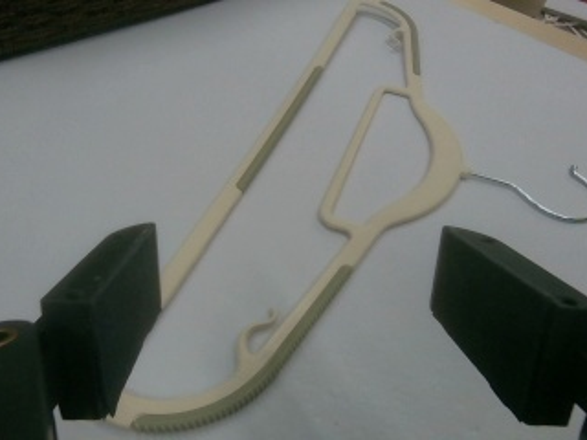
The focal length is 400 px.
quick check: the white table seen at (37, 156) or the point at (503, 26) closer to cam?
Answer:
the white table seen at (37, 156)
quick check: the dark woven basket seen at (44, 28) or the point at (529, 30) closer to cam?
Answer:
the dark woven basket seen at (44, 28)
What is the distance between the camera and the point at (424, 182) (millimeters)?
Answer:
254 mm
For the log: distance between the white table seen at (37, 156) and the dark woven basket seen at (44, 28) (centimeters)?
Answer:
14.4 cm
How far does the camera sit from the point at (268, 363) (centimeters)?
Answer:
17.2 cm
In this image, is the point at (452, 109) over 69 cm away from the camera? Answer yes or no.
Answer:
no
